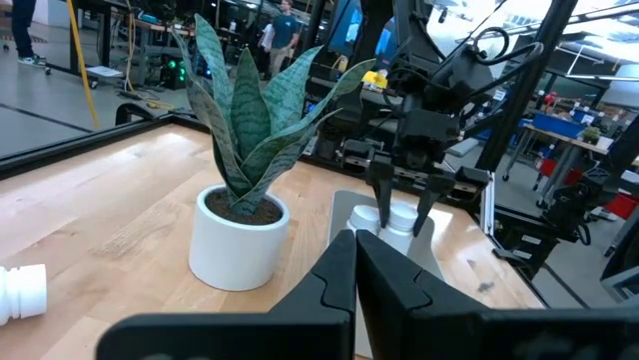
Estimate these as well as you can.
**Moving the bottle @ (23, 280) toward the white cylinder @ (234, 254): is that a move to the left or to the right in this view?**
right

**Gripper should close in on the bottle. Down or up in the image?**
down

